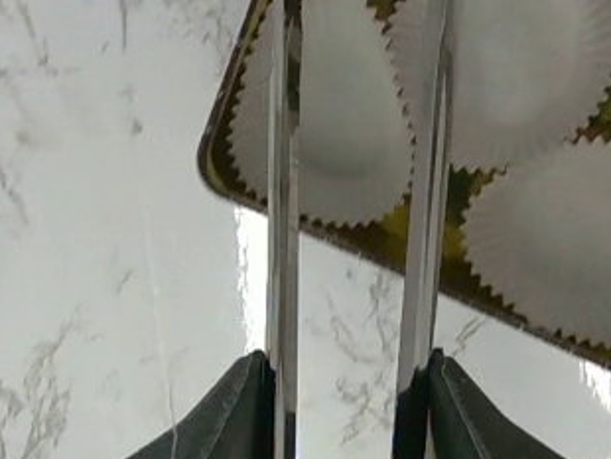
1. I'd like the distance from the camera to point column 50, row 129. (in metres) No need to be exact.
Roughly 0.33 metres
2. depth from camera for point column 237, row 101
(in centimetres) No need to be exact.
Roughly 27 centimetres
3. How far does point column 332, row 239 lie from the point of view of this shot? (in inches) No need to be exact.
Roughly 11 inches
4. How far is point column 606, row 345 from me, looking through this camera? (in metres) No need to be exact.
Roughly 0.25 metres
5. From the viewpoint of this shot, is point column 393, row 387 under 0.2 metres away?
No
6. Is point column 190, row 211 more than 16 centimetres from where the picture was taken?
Yes
